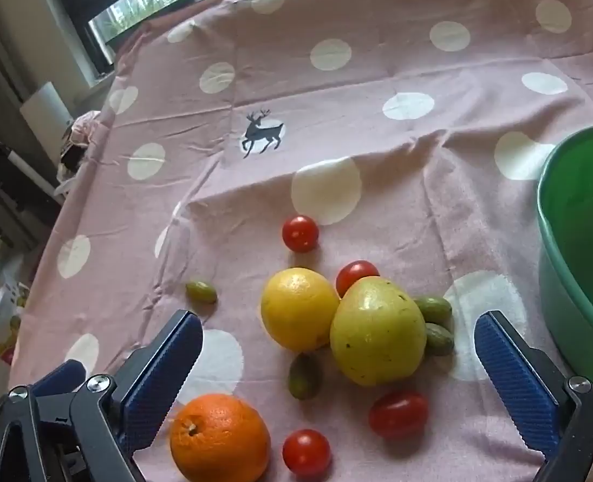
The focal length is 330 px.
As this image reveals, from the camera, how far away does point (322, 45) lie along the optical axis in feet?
1.589

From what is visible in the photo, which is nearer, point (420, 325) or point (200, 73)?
point (420, 325)

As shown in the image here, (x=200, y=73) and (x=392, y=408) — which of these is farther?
(x=200, y=73)

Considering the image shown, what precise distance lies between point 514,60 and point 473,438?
1.625 ft

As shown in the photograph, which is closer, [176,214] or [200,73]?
[176,214]

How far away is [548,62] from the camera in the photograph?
0.337 m

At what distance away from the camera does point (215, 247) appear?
322 millimetres

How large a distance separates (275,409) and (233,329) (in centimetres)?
8.0

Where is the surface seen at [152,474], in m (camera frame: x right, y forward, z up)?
(-0.102, 0.170, -0.158)

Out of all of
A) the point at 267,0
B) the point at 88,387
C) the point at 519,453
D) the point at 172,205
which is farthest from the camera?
the point at 267,0

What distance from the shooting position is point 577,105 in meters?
0.268

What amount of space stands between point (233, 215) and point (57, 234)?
0.318m

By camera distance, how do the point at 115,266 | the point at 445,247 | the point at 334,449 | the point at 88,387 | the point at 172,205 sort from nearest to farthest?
the point at 88,387 < the point at 334,449 < the point at 445,247 < the point at 115,266 < the point at 172,205

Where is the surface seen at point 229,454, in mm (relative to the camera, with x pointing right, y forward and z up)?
(-39, 150, -113)

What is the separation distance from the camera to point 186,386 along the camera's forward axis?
0.769ft

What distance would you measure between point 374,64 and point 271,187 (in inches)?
11.40

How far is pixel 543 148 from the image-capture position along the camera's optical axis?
0.244 meters

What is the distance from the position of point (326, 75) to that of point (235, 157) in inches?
7.64

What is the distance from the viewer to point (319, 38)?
1.597 feet

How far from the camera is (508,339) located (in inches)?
3.12

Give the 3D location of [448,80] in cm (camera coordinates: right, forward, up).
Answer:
(20.4, 38.7, 22.0)

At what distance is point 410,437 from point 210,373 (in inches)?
6.00

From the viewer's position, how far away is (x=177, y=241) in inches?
12.59
